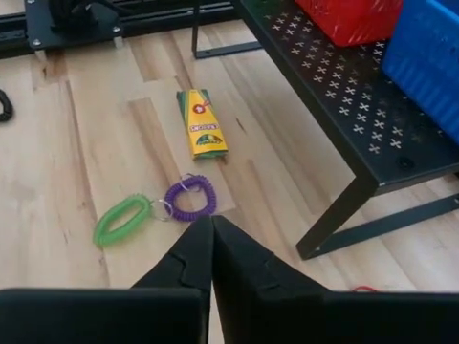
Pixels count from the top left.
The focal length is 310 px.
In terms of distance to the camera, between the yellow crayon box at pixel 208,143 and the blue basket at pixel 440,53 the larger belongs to the yellow crayon box.
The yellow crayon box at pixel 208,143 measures 4 centimeters across.
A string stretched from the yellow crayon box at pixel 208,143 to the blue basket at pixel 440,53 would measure 20 centimeters.
